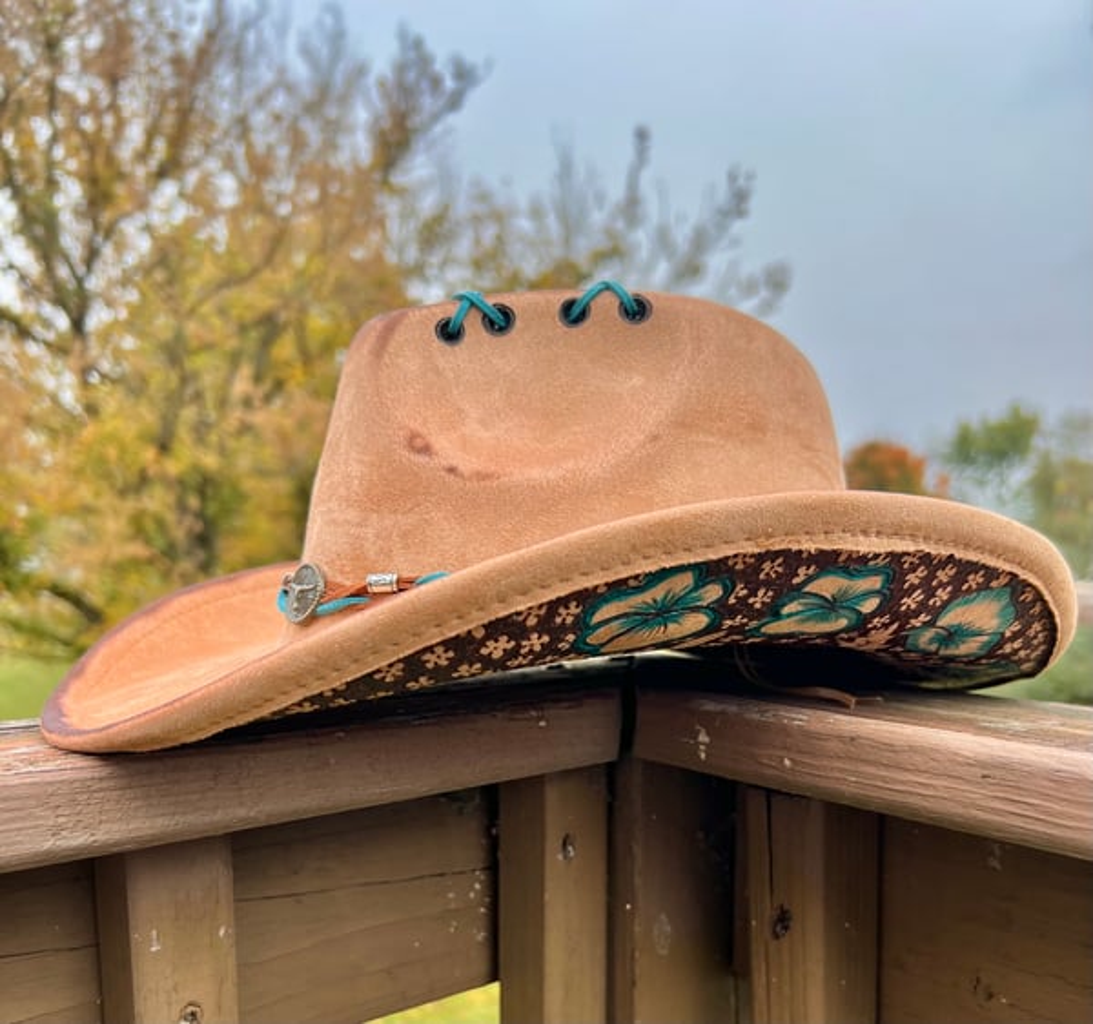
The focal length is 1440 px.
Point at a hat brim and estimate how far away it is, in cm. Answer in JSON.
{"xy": [596, 609], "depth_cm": 47.5}
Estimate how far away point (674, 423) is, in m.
0.543
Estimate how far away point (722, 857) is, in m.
0.675
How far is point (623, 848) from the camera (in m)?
0.646
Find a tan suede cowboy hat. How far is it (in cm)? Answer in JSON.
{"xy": [574, 531], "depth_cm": 51.3}
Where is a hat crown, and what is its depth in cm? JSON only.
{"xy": [556, 427], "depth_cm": 55.8}
